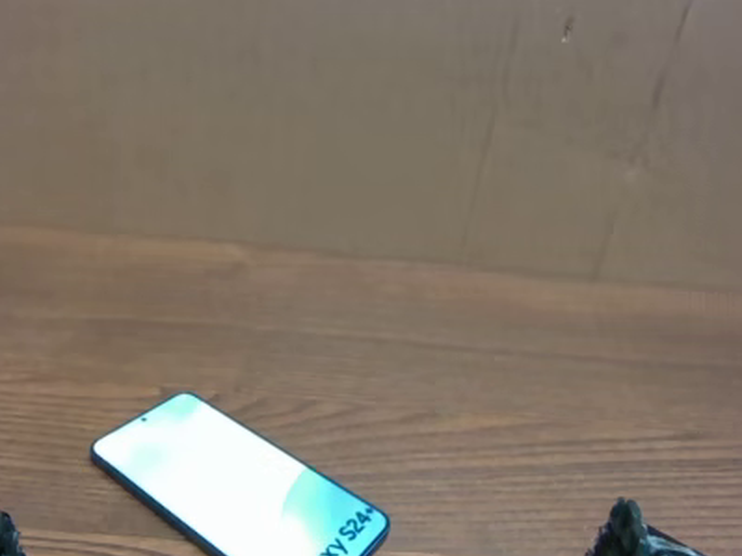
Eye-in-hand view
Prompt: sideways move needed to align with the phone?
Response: 16mm left

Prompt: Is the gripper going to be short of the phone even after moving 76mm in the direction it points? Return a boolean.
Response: true

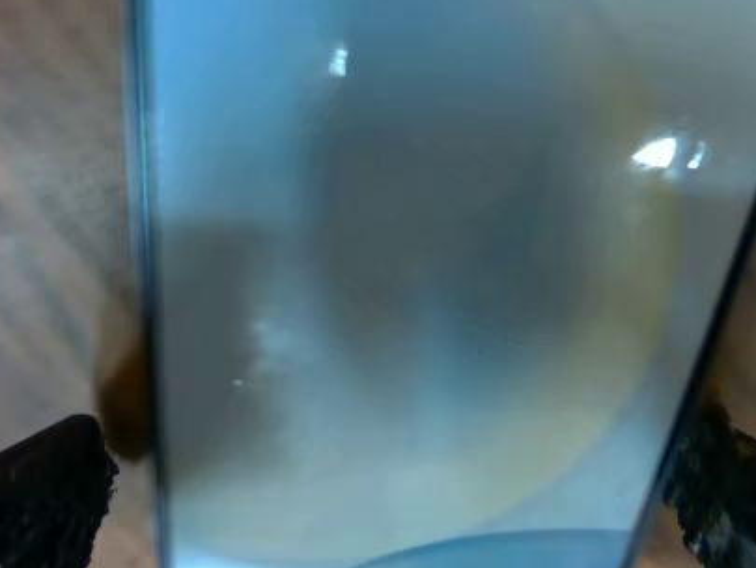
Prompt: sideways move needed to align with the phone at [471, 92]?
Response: 9mm right

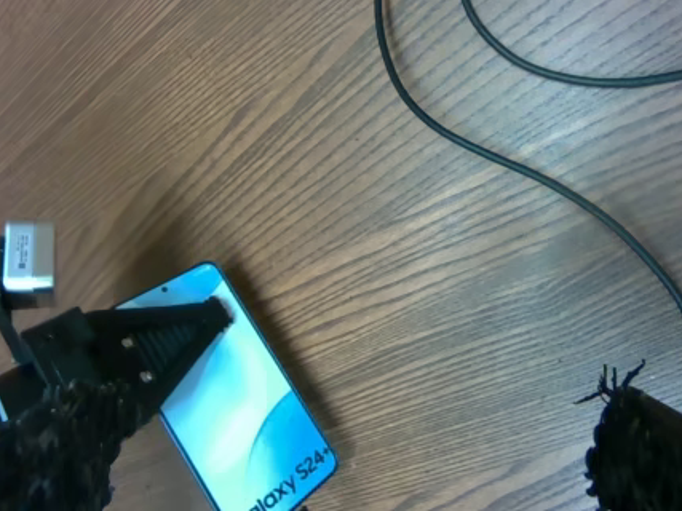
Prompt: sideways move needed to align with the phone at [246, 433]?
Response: 71mm left

